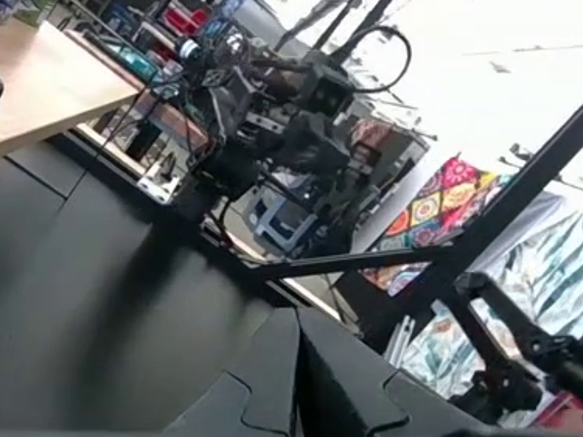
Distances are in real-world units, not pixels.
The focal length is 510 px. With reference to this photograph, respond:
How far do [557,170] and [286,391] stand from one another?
773 mm

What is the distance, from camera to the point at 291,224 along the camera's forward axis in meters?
2.978

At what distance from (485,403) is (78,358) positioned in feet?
2.392

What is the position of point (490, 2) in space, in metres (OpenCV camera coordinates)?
(1.432, -1.562, 3.837)

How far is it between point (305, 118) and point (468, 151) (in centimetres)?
403.6

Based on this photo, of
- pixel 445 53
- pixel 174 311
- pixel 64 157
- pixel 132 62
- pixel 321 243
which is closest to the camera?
pixel 174 311

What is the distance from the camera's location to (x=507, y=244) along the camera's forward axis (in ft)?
10.655

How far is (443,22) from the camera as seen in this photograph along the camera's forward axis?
4.191 m

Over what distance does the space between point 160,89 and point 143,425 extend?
5.003 feet

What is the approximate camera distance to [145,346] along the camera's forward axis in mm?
420

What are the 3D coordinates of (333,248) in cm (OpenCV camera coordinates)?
(22.4, 16.4, 279.4)

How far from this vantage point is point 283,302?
0.758m

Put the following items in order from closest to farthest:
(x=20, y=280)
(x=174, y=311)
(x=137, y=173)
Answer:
(x=20, y=280) → (x=174, y=311) → (x=137, y=173)

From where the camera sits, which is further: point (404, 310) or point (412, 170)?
point (412, 170)

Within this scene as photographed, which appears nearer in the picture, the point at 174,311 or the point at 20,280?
the point at 20,280

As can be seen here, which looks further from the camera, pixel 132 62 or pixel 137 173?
pixel 132 62

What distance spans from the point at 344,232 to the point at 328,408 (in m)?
2.705

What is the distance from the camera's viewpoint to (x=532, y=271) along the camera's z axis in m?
2.895

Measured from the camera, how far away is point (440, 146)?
14.767 ft

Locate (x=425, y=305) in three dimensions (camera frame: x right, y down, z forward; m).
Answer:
(0.203, 0.134, 0.784)

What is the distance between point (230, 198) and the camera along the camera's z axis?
2.371ft

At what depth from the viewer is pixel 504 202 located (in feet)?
2.470

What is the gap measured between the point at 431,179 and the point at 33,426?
4.467m
